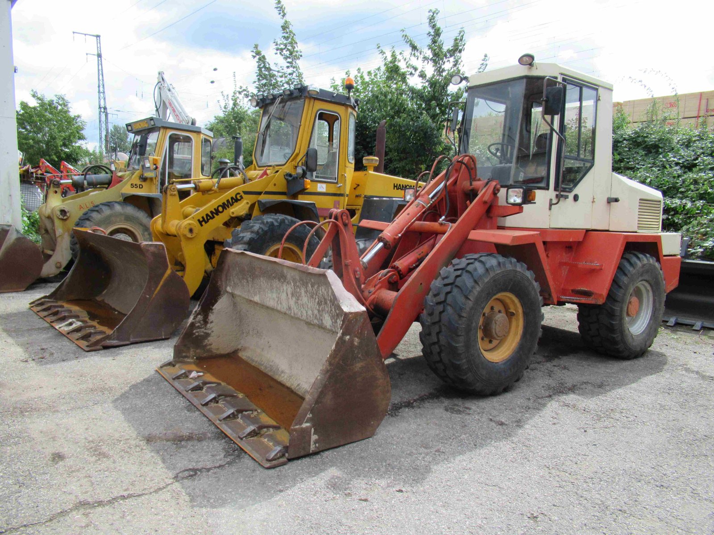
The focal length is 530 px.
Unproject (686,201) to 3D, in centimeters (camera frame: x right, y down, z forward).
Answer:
(570, -115, 913)

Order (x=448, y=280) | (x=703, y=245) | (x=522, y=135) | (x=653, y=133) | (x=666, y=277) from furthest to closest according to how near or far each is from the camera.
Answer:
(x=653, y=133) > (x=703, y=245) > (x=666, y=277) > (x=522, y=135) > (x=448, y=280)

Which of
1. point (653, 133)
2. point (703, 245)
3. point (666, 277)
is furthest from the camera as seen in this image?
point (653, 133)

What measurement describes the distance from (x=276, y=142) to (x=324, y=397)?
5.09 meters

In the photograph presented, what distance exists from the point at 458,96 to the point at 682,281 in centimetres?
782

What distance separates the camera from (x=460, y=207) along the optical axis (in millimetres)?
4812

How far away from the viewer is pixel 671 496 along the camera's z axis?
112 inches

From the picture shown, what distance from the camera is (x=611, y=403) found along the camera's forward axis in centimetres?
411

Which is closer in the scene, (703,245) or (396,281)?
(396,281)

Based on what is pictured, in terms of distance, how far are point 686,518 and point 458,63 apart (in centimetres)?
1308

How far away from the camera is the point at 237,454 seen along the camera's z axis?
3.06 meters

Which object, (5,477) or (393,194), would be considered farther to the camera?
(393,194)

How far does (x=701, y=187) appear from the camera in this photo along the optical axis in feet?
30.3

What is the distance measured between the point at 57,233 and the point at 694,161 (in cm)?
1143

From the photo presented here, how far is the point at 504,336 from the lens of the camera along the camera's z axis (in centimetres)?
418

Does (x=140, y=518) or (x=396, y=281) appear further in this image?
(x=396, y=281)

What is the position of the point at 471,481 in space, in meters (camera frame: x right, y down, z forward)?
(0.63, 1.17, 2.89)

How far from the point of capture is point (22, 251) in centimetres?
784

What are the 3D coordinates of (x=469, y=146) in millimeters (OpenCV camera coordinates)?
(1090, -1168, 5109)

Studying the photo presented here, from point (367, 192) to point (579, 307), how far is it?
361 centimetres

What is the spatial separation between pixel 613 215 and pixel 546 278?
125cm

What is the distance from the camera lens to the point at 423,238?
4.88 meters

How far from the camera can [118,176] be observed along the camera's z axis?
9805 millimetres
